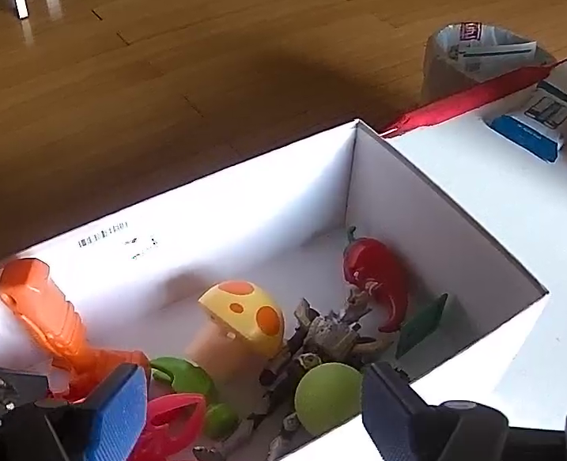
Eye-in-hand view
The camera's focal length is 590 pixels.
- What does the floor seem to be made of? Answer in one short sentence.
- The floor seems to be made of wood.
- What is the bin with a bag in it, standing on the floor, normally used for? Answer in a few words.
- Holding rubbish
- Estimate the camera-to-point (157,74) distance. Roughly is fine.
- Point (157,74) sits about 125 cm away.
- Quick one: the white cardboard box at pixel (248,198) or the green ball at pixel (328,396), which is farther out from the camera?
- It's the white cardboard box.
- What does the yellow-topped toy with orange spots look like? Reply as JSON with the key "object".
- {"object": "toy mushroom"}
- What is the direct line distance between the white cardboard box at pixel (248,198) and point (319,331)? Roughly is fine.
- ~11 cm
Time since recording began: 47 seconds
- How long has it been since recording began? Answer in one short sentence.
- It has been 47 seconds since recording began.
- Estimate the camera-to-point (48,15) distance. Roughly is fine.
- It's 148 cm away.
